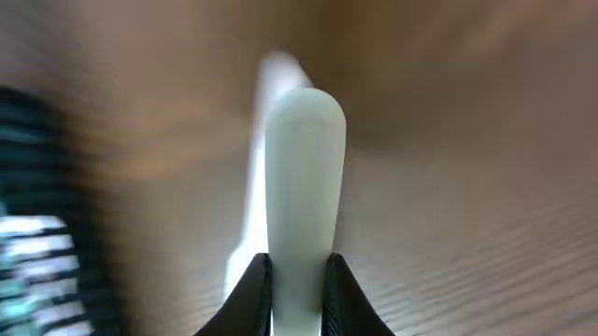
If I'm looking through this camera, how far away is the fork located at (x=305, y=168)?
3.4 in
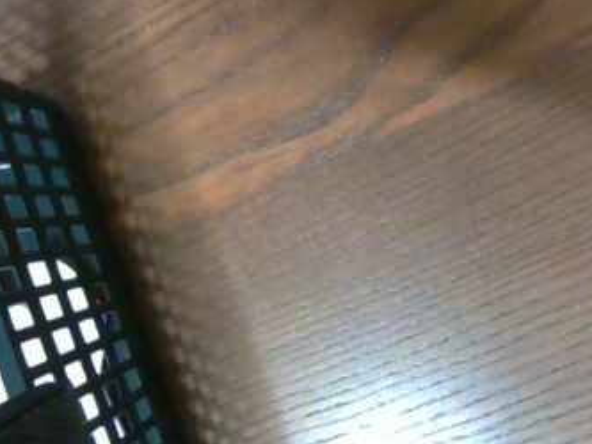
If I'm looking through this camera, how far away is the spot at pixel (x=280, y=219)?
9.2 in
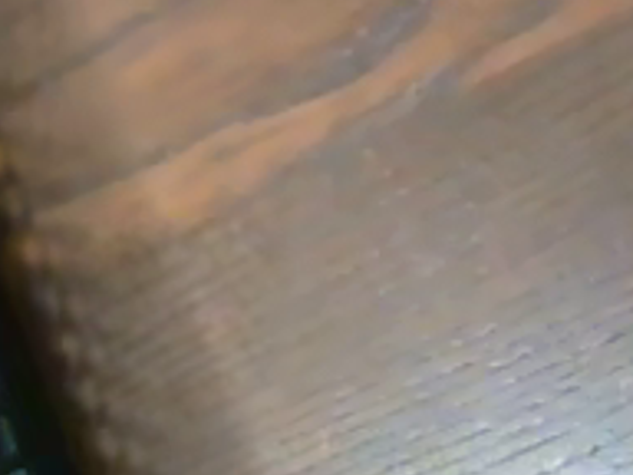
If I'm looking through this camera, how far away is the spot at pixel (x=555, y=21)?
8.6 in
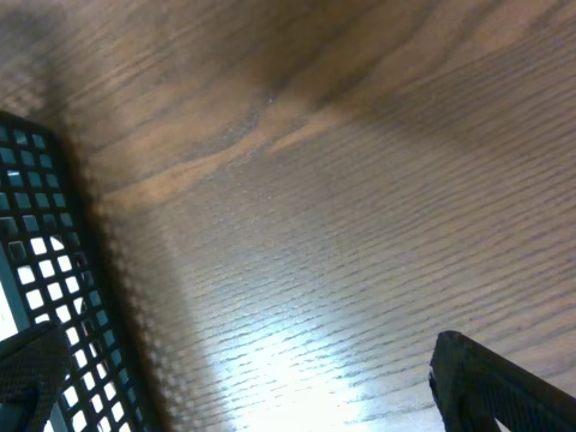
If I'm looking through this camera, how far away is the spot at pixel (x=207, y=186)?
8.9 in
